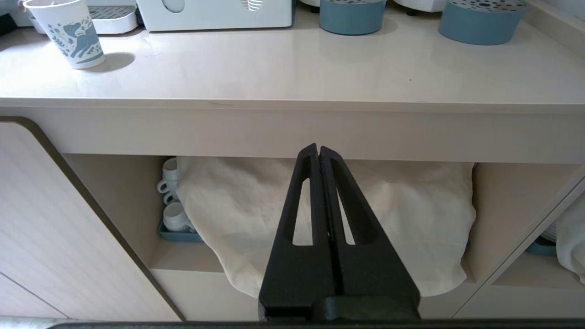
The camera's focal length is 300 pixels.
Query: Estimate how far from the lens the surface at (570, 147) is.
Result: 40.8 cm
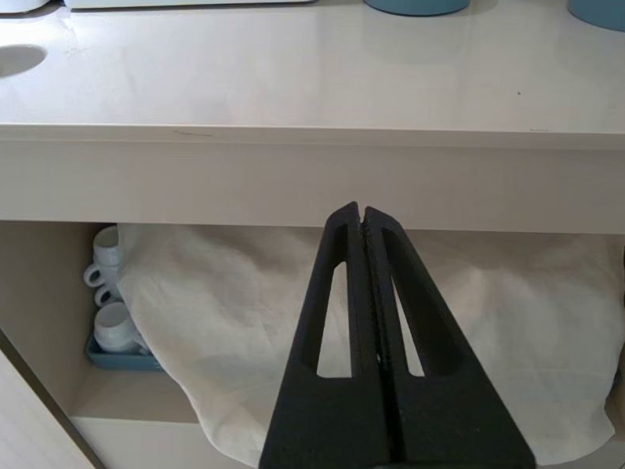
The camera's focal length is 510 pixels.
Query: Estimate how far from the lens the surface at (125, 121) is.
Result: 39.4 cm
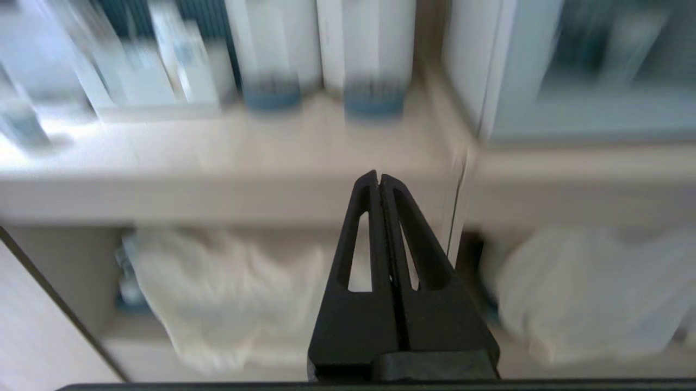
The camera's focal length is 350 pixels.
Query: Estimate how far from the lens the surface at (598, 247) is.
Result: 70.7 cm
